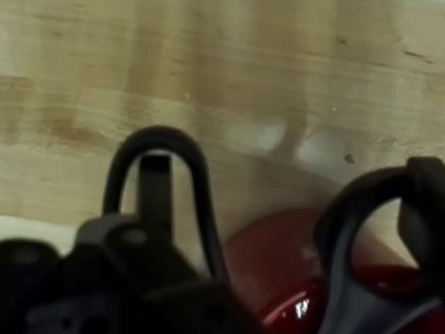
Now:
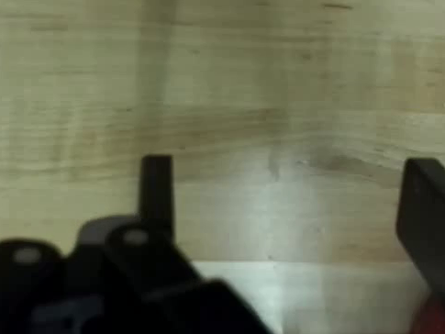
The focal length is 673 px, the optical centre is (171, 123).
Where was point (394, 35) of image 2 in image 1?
[143, 24]
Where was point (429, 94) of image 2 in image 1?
[173, 84]
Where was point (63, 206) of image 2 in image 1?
out of view
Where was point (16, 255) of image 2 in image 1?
on the gripper
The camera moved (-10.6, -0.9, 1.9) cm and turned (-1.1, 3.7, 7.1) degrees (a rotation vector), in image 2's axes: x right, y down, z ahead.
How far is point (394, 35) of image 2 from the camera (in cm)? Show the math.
Same point in image 1: (143, 24)
Lens distortion: small
With the camera's turn undone = (143, 24) rotated by (1.1, -3.7, -7.1) degrees = (86, 17)
Parallax in x = 86 - 394 = -308 px
Pixels from centre = 86 - 171 = -85 px
Depth = (focal length · move right - pixels from centre · move ahead) / parallax = (673 · (-10.6) - (-85) · 1.9) / (-308) = (-7133.8 - (-161.5)) / (-308) = -6972.3 / (-308) = 22.6 cm
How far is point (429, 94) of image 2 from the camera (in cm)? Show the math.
Same point in image 1: (173, 84)
Lens distortion: small
With the camera's turn undone = (173, 84) rotated by (1.1, -3.7, -7.1) degrees = (124, 74)
Parallax in x = 124 - 429 = -305 px
Pixels from centre = 124 - 171 = -47 px
Depth = (focal length · move right - pixels from centre · move ahead) / parallax = (673 · (-10.6) - (-47) · 1.9) / (-305) = (-7133.8 - (-89.3)) / (-305) = -7044.5 / (-305) = 23.1 cm
